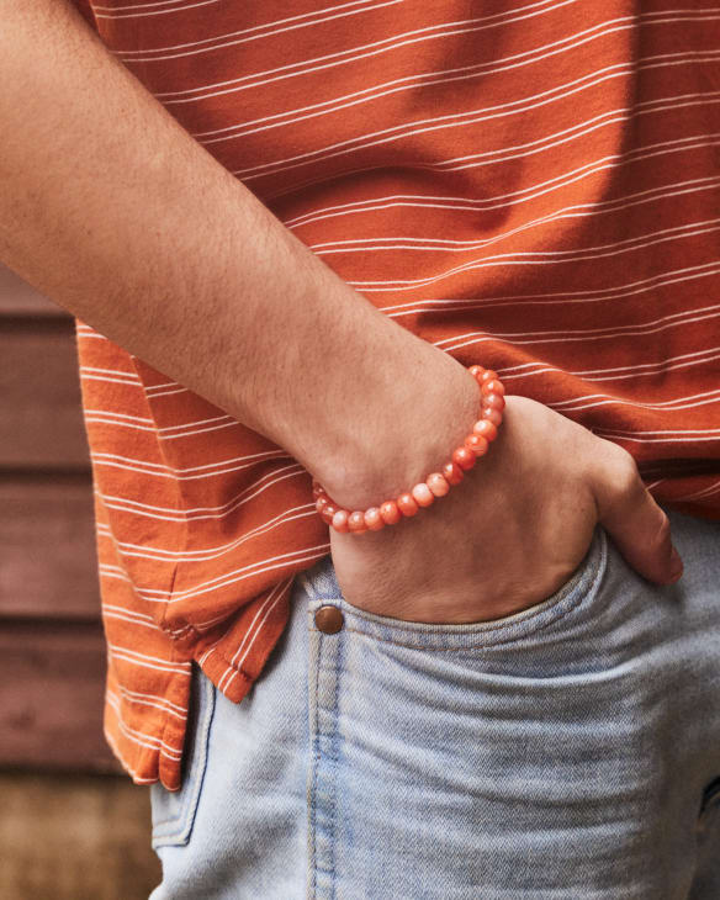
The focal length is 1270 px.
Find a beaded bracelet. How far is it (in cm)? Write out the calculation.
Pixel: (433, 480)
Edges: (342, 531), (504, 403)
Apparent size = √((504 − 342)² + (531 − 403)²) = 206 px
True size ≈ 7.1 cm
Distance from the camera = focal length × true size ÷ apparent size = 1270 × 7.1 ÷ 206 = 43.8 cm
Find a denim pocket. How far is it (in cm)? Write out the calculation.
Pixel: (488, 628)
Edges: (353, 628), (597, 591)
Apparent size = √((597 − 353)² + (628 − 591)²) = 247 px
True size ≈ 8.7 cm
Distance from the camera = focal length × true size ÷ apparent size = 1270 × 8.7 ÷ 247 = 44.7 cm
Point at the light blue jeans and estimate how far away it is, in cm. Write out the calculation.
Pixel: (466, 750)
Edges: (155, 814), (718, 700)
Apparent size = √((718 − 155)² + (814 − 700)²) = 574 px
True size ≈ 20.9 cm
Distance from the camera = focal length × true size ÷ apparent size = 1270 × 20.9 ÷ 574 = 46.2 cm
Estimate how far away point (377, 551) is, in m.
0.44
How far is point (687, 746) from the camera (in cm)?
49.0
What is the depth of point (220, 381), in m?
0.43
